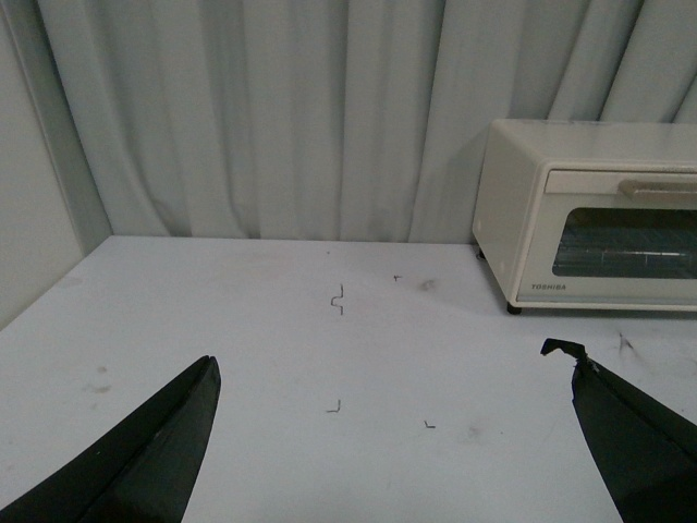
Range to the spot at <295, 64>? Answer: ~22 inches
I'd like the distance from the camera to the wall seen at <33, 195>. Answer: ~21 inches
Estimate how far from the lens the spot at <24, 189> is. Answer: ~21 inches
